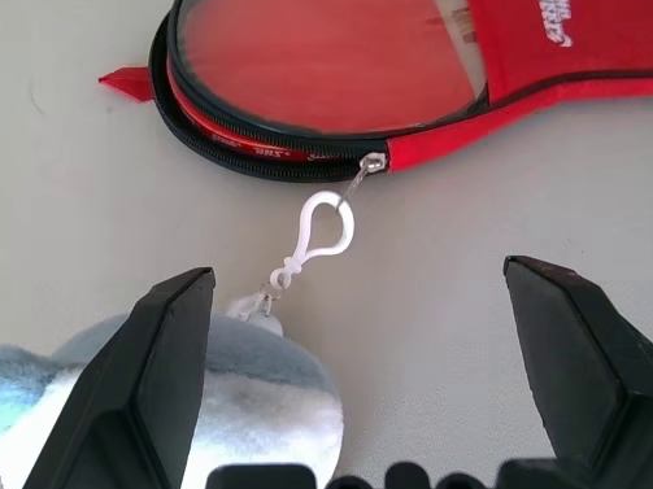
Where along the depth axis is point (295, 321), counting from the camera? Tell me briefly.
The camera is 20.9 centimeters from point (295, 321).
How far away does point (599, 25) sit from the point where this was shot? Tell me briefly.
Depth: 27.2 centimeters.
Is point (628, 410) less than 5.4 centimeters from the camera? Answer yes or no.
no
Of point (207, 144) and point (562, 314), which sits deeper in the scene? Tell me briefly.
Point (207, 144) is more distant.
Please report the distance between the lens and point (500, 123). Tell me briefly.
It's roughly 25.3 centimeters from the lens.
I need the actual distance from point (500, 123) to point (74, 231), not the on-screen one. Tell me briefly.
20.7 centimeters
How far is it from point (599, 25) over to point (207, 144)? Tell me briefly.
About 21.2 centimeters.
Tell me the distance from the viewpoint to point (74, 231). Tell me briefly.
That's 23.0 centimeters.
